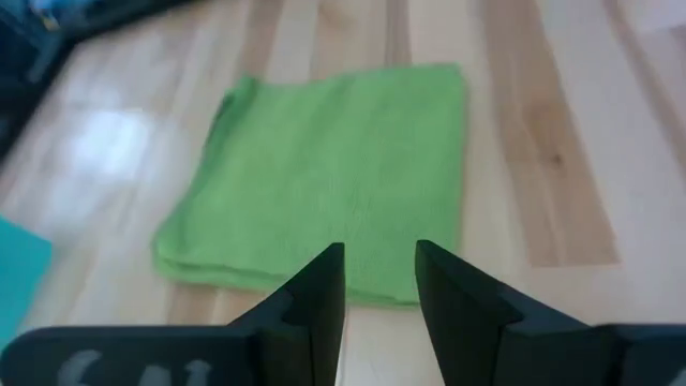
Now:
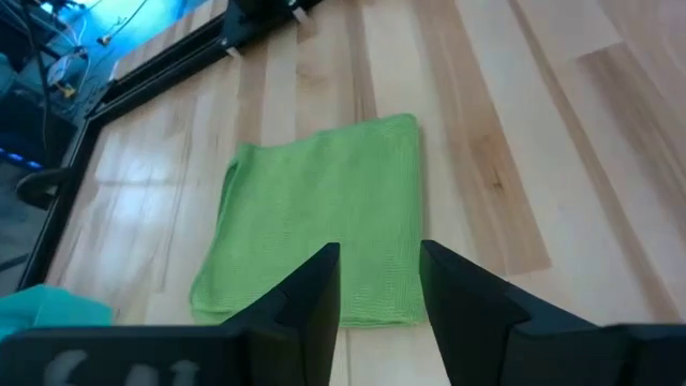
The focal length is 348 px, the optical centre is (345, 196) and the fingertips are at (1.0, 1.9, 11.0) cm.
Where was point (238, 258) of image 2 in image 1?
[221, 206]
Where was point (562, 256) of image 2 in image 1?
[633, 252]
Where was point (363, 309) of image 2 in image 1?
[376, 282]
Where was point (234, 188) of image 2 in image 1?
[226, 126]
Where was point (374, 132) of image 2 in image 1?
[409, 83]
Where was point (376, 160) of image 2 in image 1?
[409, 114]
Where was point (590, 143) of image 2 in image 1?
[679, 125]
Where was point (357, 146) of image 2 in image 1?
[386, 96]
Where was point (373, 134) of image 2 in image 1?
[408, 85]
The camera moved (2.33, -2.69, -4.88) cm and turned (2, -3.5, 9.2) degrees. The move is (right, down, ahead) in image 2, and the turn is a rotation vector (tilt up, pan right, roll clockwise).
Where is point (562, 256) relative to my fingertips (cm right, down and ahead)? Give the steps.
In image 1: (633, 252)
Lens distortion: small
Without the rotation = (633, 252) rotated by (-2, 3.5, -9.2) degrees = (679, 216)
Disparity in x = 679 − 562 = 117 px
Pixels from centre = 679 − 345 = 334 px
Depth = (focal length × move right − pixels from centre × move ahead) / disparity = (348 × 2.33 − 334 × (-4.88)) / 117 = (810.84 − (-1629.92)) / 117 = 2440.76 / 117 = 20.9 cm
Right of the camera = (x − centre x) × depth / focal length = (562 − 345) × 20.9 / 348 = 13.0 cm
Down from the camera = (y − centre y) × depth / focal length = (256 − 196) × 20.9 / 348 = 3.6 cm
Offset = (right, down, depth) − fingertips = (13.0, 3.6, 20.9) − (1.0, 1.9, 11.0) = (12.0, 1.7, 9.9) cm
Is that point where the fingertips would close? no
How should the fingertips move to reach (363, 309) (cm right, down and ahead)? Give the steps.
In image 1: (376, 282)
Lens distortion: small
Without the rotation = (376, 282) rotated by (-2, 3.5, -9.2) degrees = (412, 288)
Disparity in x = 412 − 363 = 49 px
Pixels from centre = 412 − 345 = 67 px
Depth = (focal length × move right − pixels from centre × move ahead) / disparity = (348 × 2.33 − 67 × (-4.88)) / 49 = (810.84 − (-326.96)) / 49 = 1137.8 / 49 = 23.2 cm
Right of the camera = (x − centre x) × depth / focal length = (363 − 345) × 23.2 / 348 = 1.2 cm
Down from the camera = (y − centre y) × depth / focal length = (309 − 196) × 23.2 / 348 = 7.5 cm
Offset = (right, down, depth) − fingertips = (1.2, 7.5, 23.2) − (1.0, 1.9, 11.0) = (0.2, 5.6, 12.2) cm
Is that point where the fingertips would close? no
